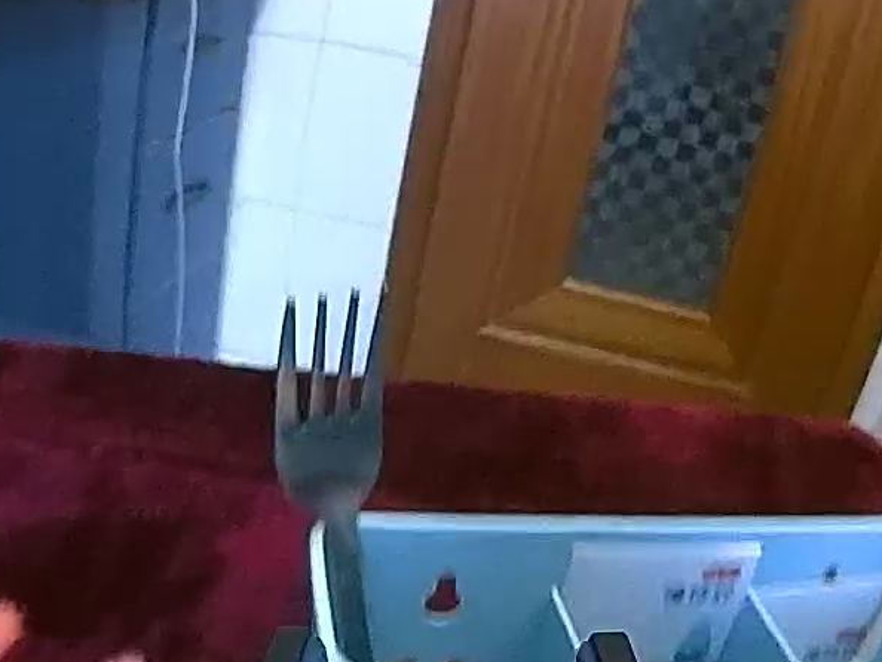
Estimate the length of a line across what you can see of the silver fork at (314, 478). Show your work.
True size ≈ 2.2 cm
Edge pixels: (279, 478), (376, 480)
Apparent size = √((376 − 279)² + (480 − 478)²) = 97 px
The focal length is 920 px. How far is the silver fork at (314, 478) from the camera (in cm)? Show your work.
Distance from the camera = focal length × true size ÷ apparent size = 920 × 2.2 ÷ 97 = 20.9 cm
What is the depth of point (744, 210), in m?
1.415
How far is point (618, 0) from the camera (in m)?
1.282
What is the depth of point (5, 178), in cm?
82.1
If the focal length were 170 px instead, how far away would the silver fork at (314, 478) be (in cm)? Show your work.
Distance from the camera = focal length × true size ÷ apparent size = 170 × 2.2 ÷ 97 = 3.9 cm
